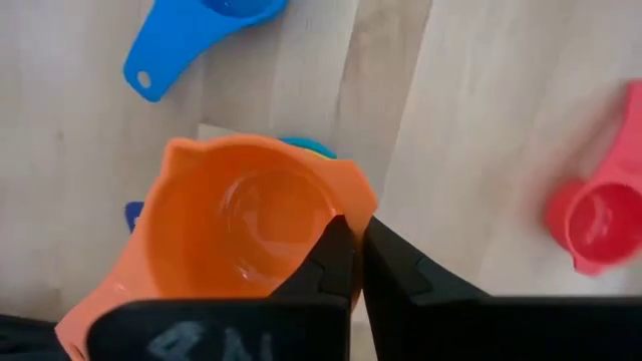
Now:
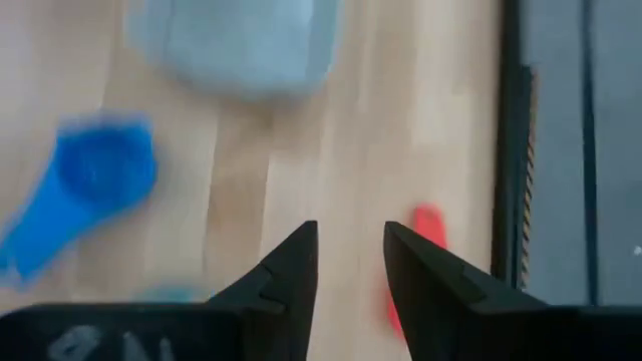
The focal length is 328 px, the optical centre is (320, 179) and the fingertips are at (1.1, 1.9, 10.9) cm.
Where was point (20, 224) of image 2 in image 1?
[139, 35]
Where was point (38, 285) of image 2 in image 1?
[165, 99]
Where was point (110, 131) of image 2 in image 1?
out of view
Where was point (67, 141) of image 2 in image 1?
out of view
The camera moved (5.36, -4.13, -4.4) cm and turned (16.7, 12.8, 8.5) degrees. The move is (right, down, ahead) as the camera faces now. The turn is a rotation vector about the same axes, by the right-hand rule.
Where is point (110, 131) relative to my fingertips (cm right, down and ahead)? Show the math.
Match in image 1: out of view, so can't triangulate
Depth by eye ≈ 23.5 cm
Right of the camera ≈ -15.2 cm
Down from the camera ≈ -3.4 cm
From the fingertips = (right, down, depth) - fingertips = (-15.2, -3.4, 23.5) - (1.1, 1.9, 10.9) = (-16.3, -5.3, 12.6) cm
Between the fingers? no
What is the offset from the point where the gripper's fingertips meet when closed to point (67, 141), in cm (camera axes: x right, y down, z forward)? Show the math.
Match in image 1: out of view, so can't triangulate
Depth by eye ≈ 22.5 cm
Right of the camera ≈ -17.6 cm
Down from the camera ≈ -2.6 cm
From the fingertips = (right, down, depth) - fingertips = (-17.6, -2.6, 22.5) - (1.1, 1.9, 10.9) = (-18.7, -4.5, 11.6) cm
Between the fingers? no
